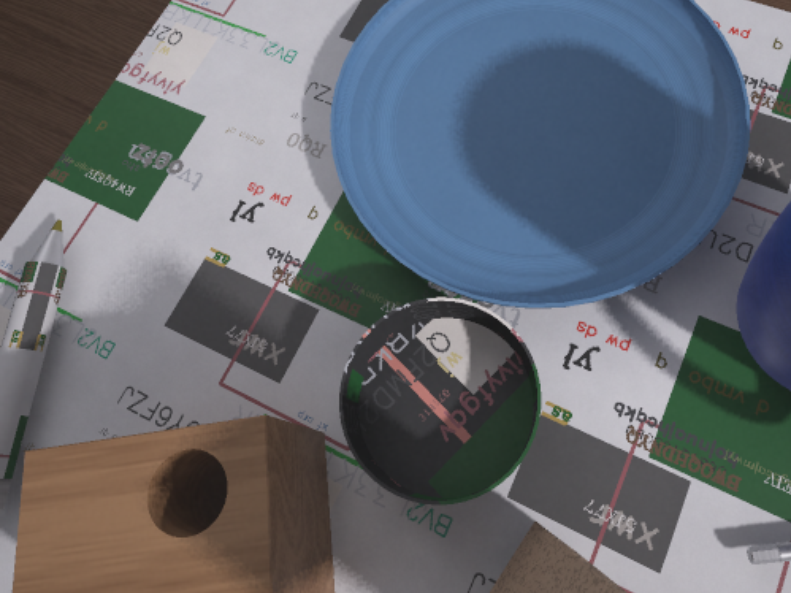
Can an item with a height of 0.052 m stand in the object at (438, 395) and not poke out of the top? no
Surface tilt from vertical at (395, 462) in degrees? 90
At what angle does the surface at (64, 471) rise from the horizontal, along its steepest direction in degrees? 0
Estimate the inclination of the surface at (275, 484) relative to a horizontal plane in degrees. 89
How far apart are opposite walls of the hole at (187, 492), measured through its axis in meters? 0.026
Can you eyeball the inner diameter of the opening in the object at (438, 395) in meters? 0.074
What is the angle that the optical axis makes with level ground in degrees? 72
